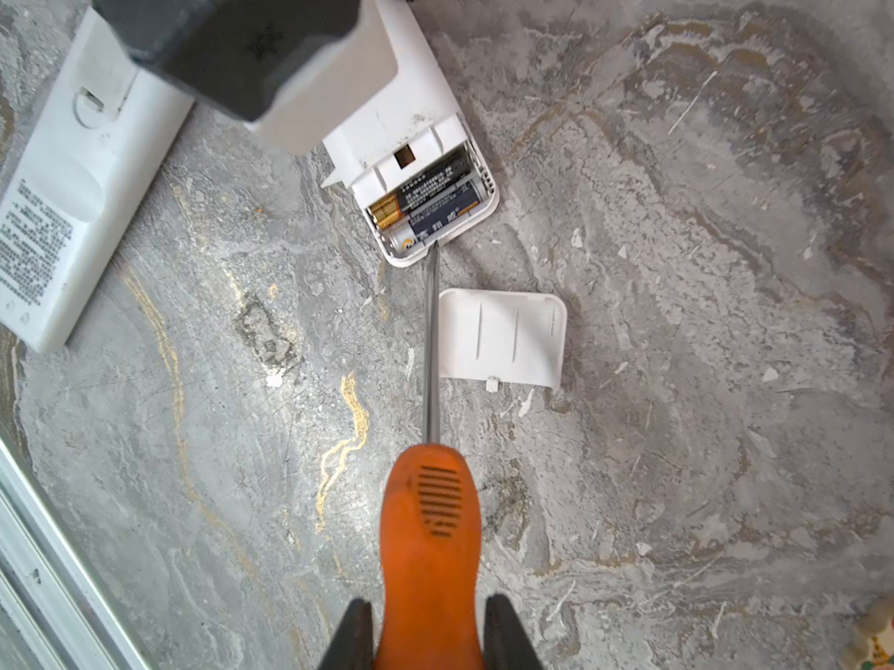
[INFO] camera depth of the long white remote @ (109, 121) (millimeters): 182
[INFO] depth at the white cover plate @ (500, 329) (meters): 0.189
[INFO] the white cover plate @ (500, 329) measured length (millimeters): 54
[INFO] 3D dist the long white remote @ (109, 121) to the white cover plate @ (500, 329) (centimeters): 18.2
